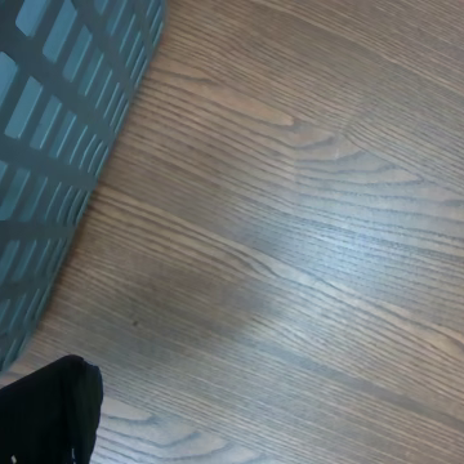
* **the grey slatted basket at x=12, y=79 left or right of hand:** Left.
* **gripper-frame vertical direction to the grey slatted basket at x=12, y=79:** Up.
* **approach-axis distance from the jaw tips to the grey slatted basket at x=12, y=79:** 10.0 centimeters.
